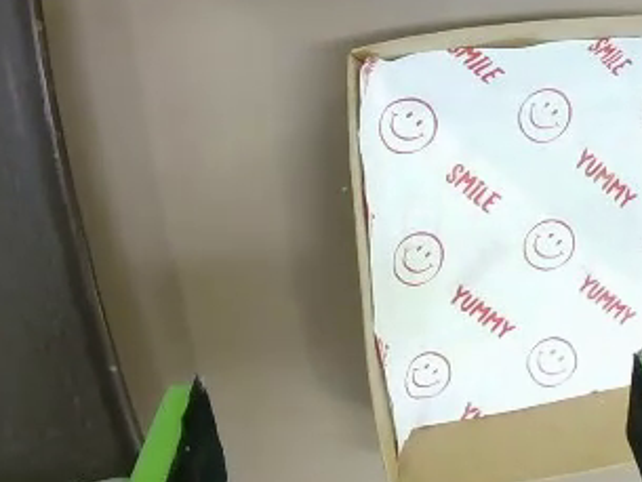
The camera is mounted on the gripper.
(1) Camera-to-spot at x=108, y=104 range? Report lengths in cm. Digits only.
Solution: 23.0
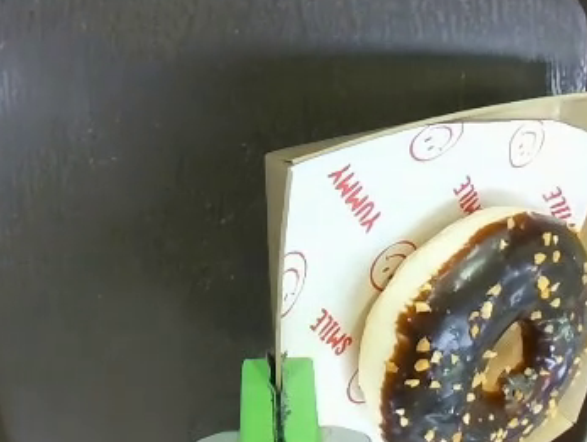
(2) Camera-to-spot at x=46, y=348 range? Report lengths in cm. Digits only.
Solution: 23.8
